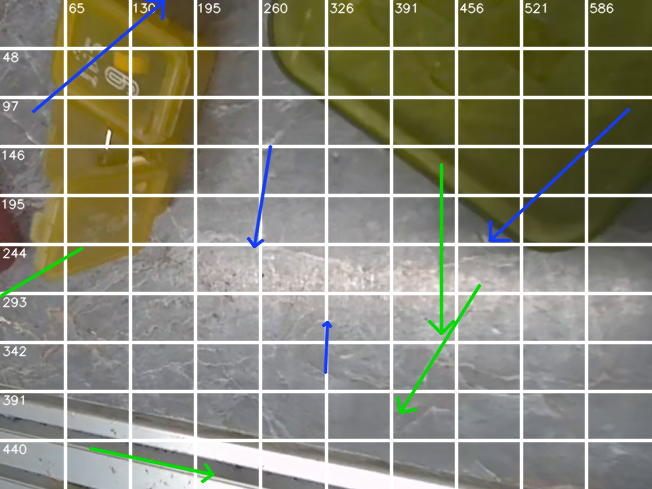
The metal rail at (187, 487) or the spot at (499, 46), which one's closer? The spot at (499, 46)
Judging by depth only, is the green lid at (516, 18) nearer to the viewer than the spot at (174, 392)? Yes
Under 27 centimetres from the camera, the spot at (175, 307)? Yes
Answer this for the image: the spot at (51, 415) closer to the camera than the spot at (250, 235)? No
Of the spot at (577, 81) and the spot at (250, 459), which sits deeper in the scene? The spot at (250, 459)
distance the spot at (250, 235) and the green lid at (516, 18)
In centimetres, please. About 9.6 centimetres
